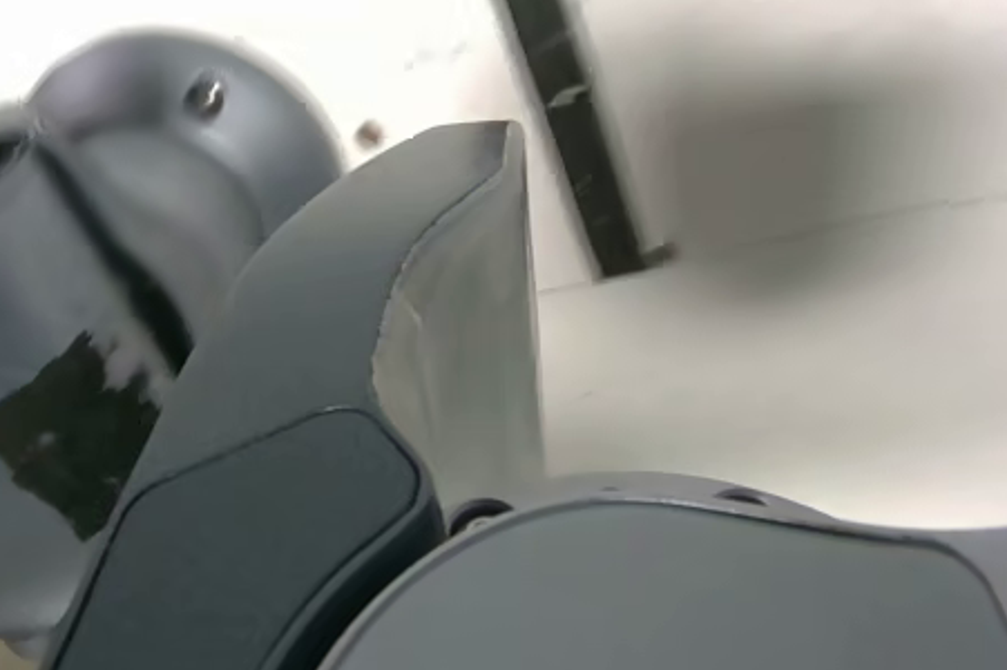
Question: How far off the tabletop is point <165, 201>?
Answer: ~5.0 cm

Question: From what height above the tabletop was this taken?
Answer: ~24.2 cm

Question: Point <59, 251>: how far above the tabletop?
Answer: ~9.2 cm

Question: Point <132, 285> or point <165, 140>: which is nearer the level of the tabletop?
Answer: point <165, 140>

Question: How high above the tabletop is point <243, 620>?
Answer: ~20.7 cm

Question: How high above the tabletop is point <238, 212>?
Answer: ~3.0 cm

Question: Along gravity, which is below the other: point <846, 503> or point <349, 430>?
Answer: point <846, 503>

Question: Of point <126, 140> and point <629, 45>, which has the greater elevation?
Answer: point <126, 140>

